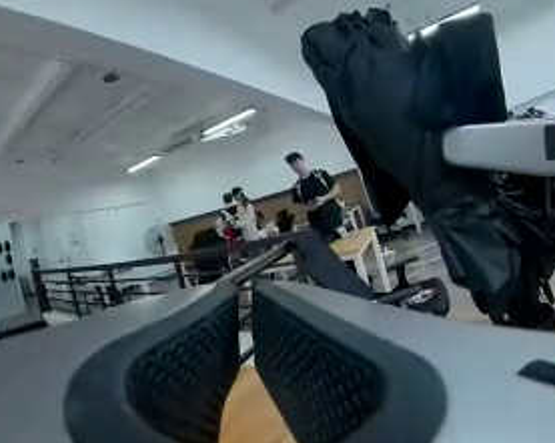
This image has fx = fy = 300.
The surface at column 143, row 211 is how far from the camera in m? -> ~6.21 m
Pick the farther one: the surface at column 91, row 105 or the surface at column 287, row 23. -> The surface at column 91, row 105
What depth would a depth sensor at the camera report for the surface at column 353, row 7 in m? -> ~3.57 m
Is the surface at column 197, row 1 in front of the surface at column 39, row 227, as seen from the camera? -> Yes
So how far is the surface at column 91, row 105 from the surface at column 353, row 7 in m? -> ~4.36 m
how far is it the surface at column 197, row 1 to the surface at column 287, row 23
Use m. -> ~2.08 m
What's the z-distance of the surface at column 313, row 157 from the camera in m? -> ~5.88 m
